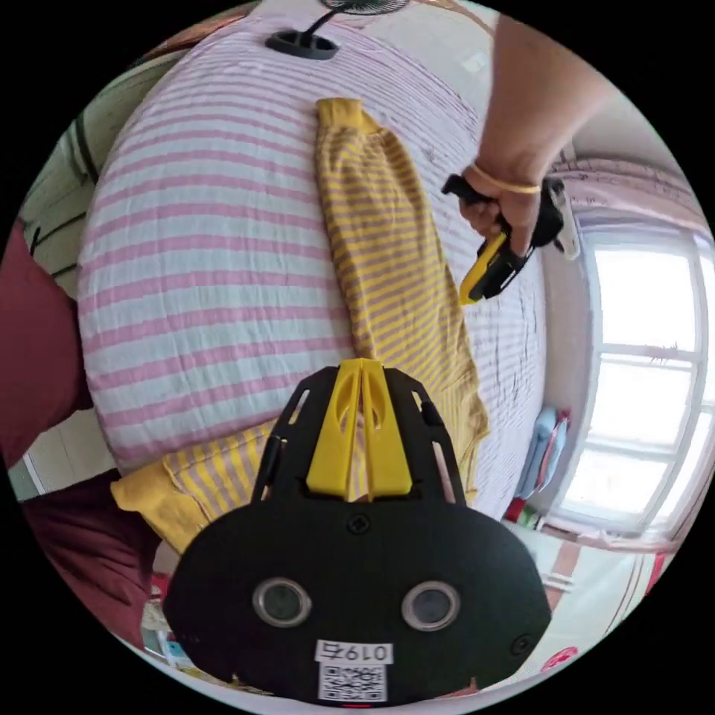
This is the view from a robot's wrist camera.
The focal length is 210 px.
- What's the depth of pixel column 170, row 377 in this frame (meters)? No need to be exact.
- Depth: 0.15 m.
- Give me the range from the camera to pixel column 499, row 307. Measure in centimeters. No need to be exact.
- Its depth is about 58 cm.
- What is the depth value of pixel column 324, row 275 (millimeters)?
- It's about 246 mm away.
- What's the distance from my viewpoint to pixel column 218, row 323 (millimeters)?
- Close to 181 mm.
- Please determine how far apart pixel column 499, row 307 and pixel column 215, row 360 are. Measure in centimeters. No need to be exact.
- The distance is about 74 cm.
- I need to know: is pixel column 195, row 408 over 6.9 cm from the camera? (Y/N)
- Y
